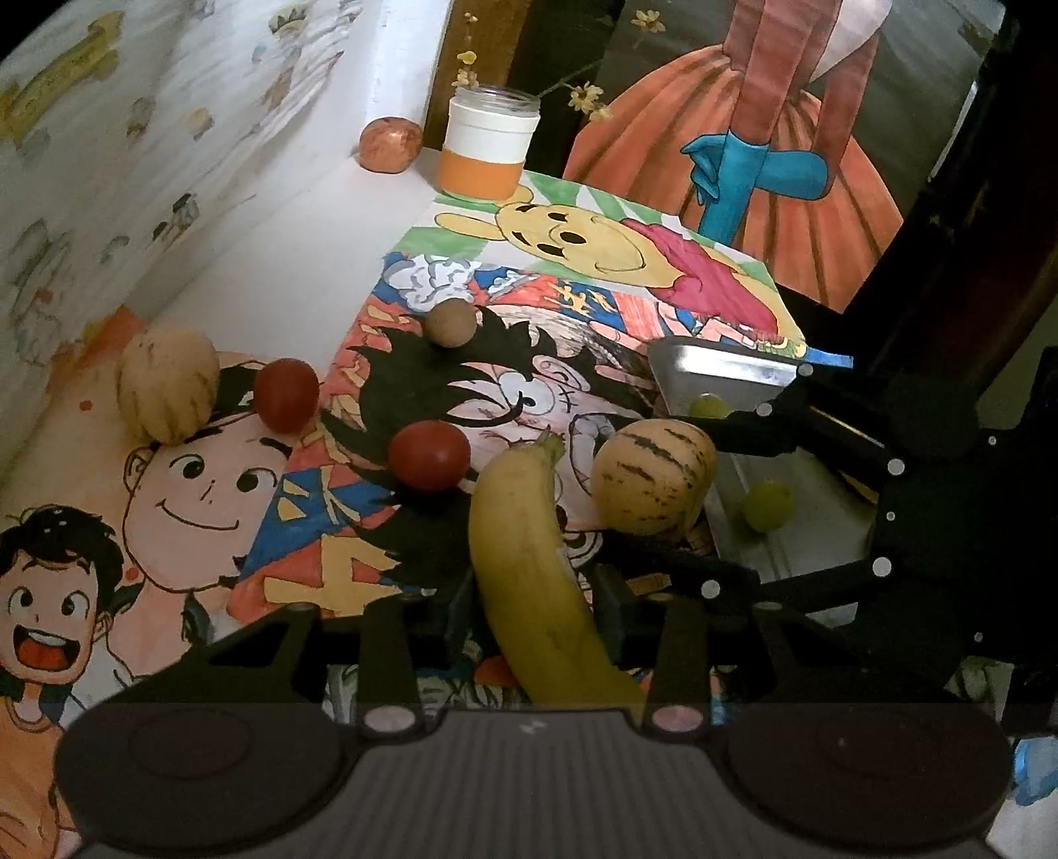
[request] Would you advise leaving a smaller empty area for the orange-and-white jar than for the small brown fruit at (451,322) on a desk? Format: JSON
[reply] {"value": "no"}
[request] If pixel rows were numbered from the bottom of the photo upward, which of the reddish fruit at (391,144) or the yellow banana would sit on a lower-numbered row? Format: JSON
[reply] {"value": "the yellow banana"}
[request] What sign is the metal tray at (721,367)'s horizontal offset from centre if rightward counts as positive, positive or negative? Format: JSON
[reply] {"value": "positive"}
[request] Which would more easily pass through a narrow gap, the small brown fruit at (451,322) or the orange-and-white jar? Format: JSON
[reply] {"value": "the small brown fruit"}
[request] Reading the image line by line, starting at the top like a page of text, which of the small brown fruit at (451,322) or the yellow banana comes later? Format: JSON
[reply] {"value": "the yellow banana"}
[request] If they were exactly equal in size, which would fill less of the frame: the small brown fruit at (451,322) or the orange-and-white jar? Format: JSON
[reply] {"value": "the orange-and-white jar"}
